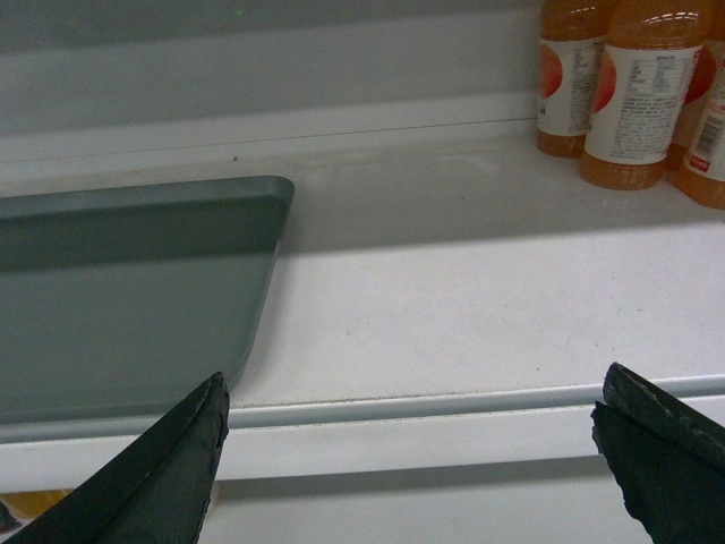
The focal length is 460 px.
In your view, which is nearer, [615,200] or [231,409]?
[231,409]

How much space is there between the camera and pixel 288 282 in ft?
1.03

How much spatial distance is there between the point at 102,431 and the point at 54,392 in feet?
0.15

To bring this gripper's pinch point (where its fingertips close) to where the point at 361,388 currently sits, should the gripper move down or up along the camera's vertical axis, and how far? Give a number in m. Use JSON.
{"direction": "down", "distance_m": 0.034}

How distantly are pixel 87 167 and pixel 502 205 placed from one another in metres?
0.45

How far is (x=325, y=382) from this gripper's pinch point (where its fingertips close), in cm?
14.7

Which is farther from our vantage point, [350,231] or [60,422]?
[350,231]

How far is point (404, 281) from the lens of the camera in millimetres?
307

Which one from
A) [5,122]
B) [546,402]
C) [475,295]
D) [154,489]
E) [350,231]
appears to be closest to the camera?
[154,489]

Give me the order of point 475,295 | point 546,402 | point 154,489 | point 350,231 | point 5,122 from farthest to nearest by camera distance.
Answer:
point 5,122
point 350,231
point 475,295
point 546,402
point 154,489

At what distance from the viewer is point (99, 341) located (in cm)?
27.8

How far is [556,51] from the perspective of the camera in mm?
390

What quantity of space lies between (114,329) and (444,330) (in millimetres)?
207

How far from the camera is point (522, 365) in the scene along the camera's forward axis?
0.786ft

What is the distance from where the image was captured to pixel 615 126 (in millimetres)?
359

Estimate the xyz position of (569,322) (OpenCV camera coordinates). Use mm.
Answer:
(115, 25, 263)

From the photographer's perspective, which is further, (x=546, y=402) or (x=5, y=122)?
(x=5, y=122)

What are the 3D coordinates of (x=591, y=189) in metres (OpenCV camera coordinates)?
(0.191, -0.078, 0.390)

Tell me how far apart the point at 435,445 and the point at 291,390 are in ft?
0.26

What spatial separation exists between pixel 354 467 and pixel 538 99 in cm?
38.6

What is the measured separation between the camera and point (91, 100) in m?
0.47

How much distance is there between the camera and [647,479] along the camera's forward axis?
0.09 m

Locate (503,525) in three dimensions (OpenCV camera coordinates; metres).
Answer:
(0.138, 0.256, 0.467)

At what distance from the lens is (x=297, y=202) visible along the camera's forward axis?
416 mm

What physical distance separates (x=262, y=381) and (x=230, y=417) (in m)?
0.03

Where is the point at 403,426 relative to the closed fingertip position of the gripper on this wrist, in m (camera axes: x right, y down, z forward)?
(0.007, 0.049, 0.121)

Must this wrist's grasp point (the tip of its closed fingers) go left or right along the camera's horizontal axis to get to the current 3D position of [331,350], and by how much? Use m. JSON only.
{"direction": "left", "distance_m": 0.031}
